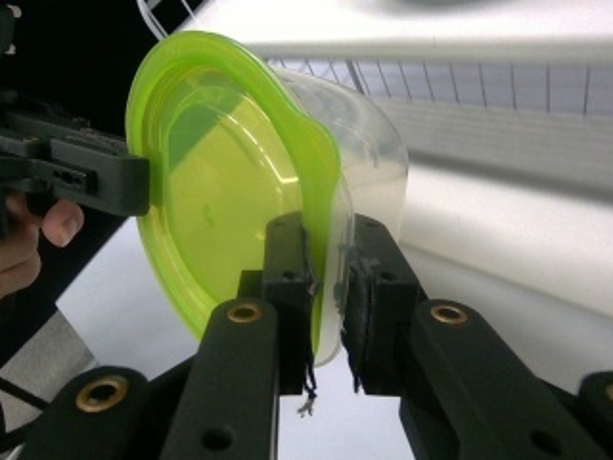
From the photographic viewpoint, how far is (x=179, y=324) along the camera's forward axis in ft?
1.328

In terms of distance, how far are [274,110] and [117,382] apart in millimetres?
66

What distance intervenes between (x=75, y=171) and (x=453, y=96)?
1.187 feet

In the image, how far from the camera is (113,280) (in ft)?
1.606

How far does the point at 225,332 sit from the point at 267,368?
0.011 metres

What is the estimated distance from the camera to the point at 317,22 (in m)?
0.216

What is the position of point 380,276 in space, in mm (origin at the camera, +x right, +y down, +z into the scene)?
(13, 9, 77)

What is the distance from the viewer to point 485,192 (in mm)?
333

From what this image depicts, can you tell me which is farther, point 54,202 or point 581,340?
point 581,340

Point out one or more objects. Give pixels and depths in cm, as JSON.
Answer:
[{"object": "container", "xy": [230, 163], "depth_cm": 12.5}]

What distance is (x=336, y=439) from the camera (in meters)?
0.287

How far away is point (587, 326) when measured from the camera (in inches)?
10.47

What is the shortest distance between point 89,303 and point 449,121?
446mm

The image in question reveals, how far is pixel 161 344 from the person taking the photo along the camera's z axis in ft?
1.315

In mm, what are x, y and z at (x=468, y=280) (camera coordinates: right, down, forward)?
(118, 37, 313)

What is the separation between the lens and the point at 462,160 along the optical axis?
359 mm

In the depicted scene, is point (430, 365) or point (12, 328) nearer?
point (430, 365)
